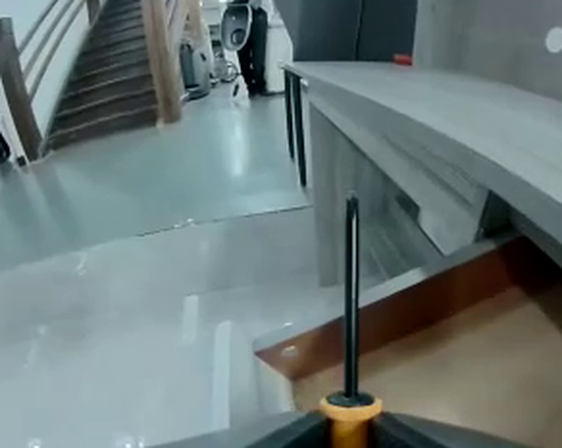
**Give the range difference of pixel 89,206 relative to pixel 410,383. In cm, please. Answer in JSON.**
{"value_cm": 107.2}

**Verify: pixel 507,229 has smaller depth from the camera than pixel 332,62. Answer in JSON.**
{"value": true}

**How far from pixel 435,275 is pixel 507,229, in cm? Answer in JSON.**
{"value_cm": 5.9}

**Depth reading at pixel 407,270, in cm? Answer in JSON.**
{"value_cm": 64.6}

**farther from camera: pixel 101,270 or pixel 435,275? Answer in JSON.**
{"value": "pixel 101,270"}

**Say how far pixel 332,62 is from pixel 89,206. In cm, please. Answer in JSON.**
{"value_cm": 113.3}

